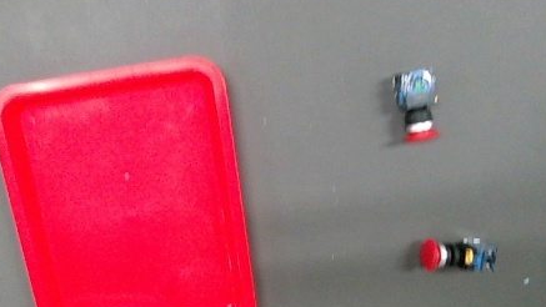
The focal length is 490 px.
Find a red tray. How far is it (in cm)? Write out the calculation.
Location: (118, 157)
Edges: (17, 226), (239, 191)
Apparent size = √((239 - 17)² + (226 - 191)²) = 225 px
Physical size ≈ 26.4 cm
Depth = focal length · physical size / apparent size = 490 · 26.4 / 225 = 57.5 cm
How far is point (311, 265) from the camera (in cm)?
60.6
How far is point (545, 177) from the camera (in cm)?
57.9
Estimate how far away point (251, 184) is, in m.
0.581
